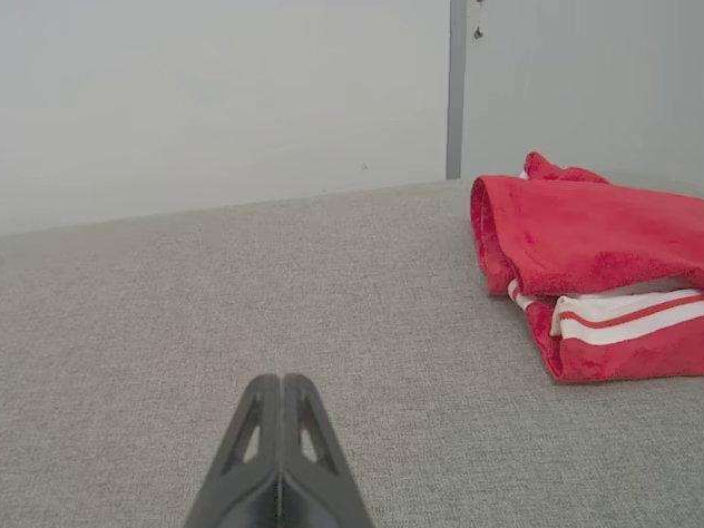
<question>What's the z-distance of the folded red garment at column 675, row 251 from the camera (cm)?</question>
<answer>29.5 cm</answer>
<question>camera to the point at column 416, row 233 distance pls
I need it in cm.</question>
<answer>39.3 cm</answer>
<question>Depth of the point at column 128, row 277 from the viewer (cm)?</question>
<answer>35.7 cm</answer>
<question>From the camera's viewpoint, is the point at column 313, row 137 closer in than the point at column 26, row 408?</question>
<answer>nope</answer>
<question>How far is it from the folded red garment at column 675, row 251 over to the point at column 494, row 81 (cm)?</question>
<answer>50.5 cm</answer>
